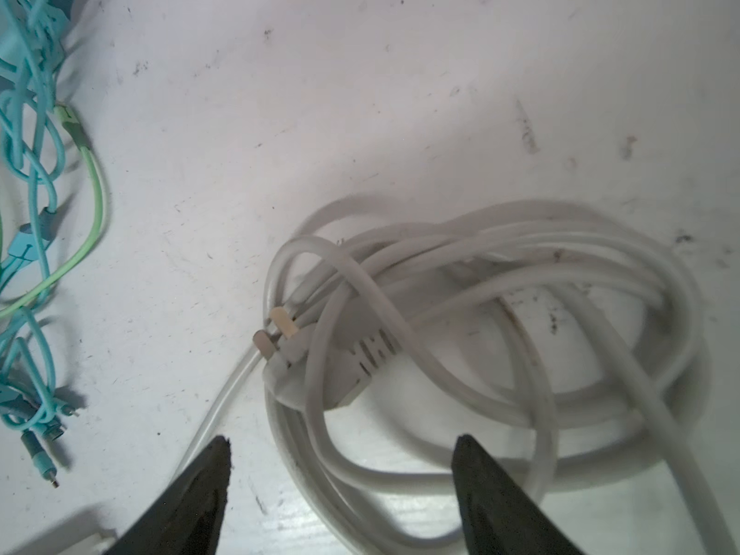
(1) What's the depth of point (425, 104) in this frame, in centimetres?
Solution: 13.2 cm
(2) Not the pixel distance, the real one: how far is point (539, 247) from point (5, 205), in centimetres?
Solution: 32.5 cm
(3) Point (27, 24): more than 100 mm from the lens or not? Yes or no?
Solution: yes
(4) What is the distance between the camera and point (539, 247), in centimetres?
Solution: 12.2 cm
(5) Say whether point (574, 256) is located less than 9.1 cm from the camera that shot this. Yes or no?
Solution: no
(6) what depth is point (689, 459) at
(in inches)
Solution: 4.1 in
